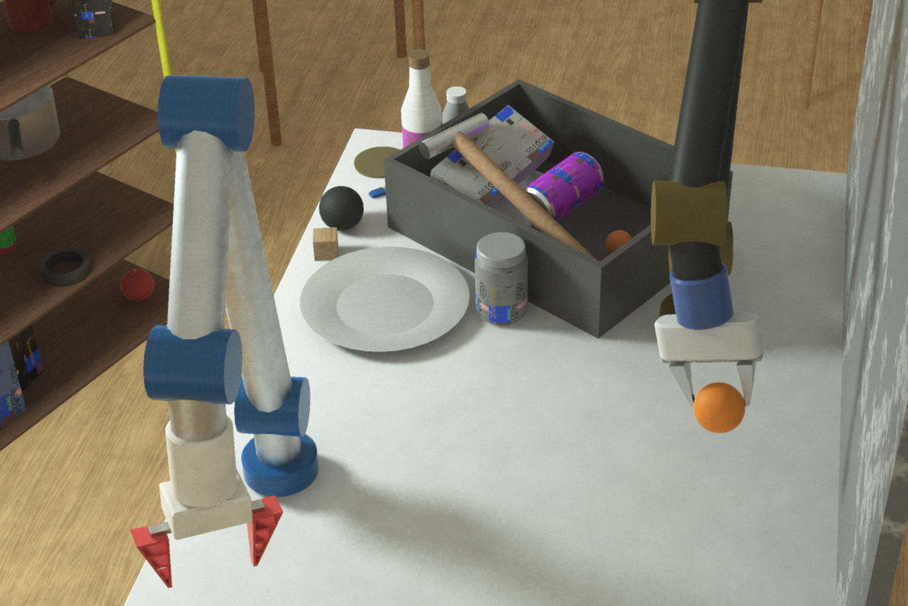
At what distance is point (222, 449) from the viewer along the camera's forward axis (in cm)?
150.8

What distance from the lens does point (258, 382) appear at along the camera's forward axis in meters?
1.787

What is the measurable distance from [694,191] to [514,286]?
45.2cm

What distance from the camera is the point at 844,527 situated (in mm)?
1746

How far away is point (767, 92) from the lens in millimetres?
4141

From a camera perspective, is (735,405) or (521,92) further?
(521,92)

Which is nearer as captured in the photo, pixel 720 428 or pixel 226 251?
pixel 226 251

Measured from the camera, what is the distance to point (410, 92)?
2307 millimetres

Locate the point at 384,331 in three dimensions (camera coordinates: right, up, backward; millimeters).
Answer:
(-95, -38, -2139)

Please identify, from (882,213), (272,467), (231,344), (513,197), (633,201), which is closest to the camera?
(231,344)

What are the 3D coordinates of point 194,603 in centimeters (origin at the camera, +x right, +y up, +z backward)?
(-29.5, -34.0, -177.1)

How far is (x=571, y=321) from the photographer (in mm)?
2143

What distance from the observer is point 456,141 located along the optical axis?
224.5 centimetres

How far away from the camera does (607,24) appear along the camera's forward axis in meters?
4.457

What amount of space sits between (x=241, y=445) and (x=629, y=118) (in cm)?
230.4

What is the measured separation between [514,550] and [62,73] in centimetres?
153.1

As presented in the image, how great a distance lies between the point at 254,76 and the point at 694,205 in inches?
108.24
